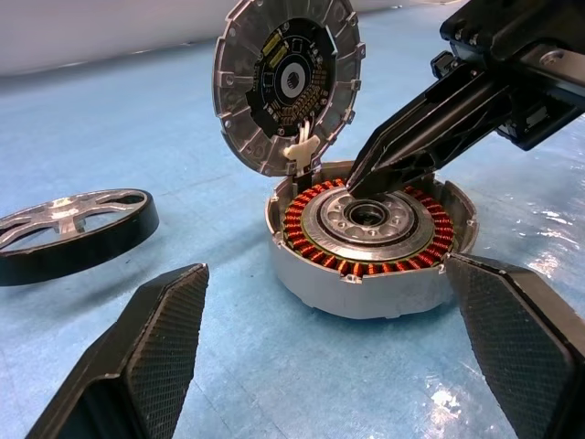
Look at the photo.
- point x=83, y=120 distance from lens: 330 mm
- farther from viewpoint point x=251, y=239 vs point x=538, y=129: Point x=251, y=239
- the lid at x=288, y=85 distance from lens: 154 mm
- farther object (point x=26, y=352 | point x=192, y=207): Point x=192, y=207
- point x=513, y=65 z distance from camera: 123 mm
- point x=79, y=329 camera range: 147 mm
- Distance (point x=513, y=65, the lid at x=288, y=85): 84 mm
